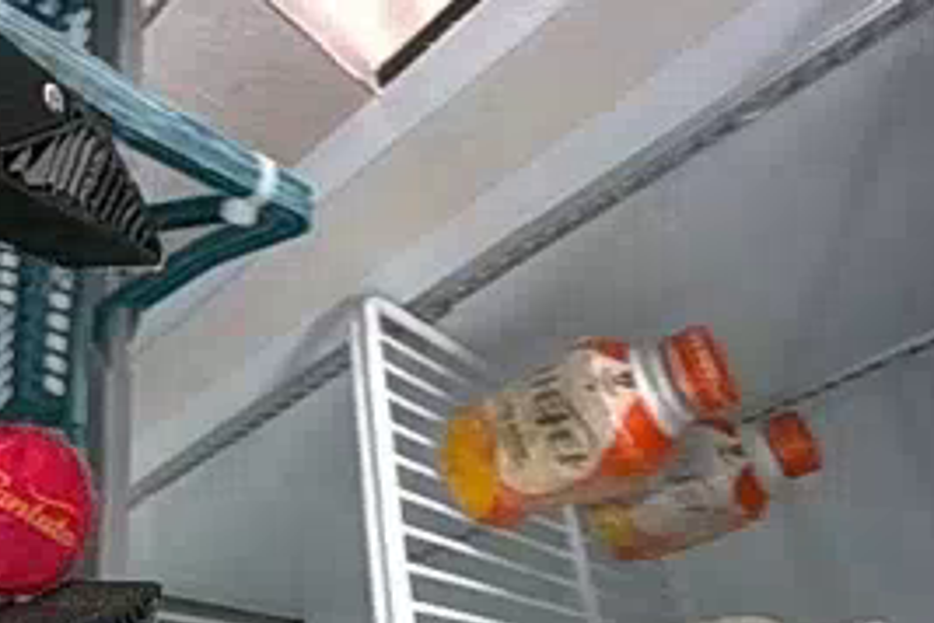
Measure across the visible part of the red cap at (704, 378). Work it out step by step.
Real size ≈ 3.7 cm
Opposite edges: (687, 332), (717, 414)
Size in the image = √((717 − 687)² + (414 − 332)²) = 87 px
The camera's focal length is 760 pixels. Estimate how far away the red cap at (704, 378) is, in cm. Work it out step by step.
Depth = focal length × real size / size in the image = 760 × 3.7 / 87 = 32.3 cm
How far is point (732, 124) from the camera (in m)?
0.33
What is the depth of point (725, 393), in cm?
31.9
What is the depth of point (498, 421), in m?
0.35
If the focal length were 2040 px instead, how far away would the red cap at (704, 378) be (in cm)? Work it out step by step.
Depth = focal length × real size / size in the image = 2040 × 3.7 / 87 = 86.8 cm
